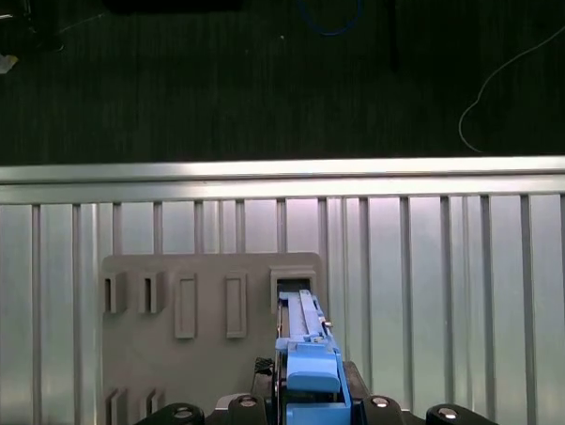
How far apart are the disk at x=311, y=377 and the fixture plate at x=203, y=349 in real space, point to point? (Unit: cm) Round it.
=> 25cm.
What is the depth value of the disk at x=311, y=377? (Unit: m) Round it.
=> 0.12m.
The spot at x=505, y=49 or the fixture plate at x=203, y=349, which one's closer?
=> The fixture plate at x=203, y=349.
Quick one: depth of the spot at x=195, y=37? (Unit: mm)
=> 1207mm.
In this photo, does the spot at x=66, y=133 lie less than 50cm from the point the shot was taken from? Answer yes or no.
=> No.
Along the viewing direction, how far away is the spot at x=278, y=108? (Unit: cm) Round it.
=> 121cm.
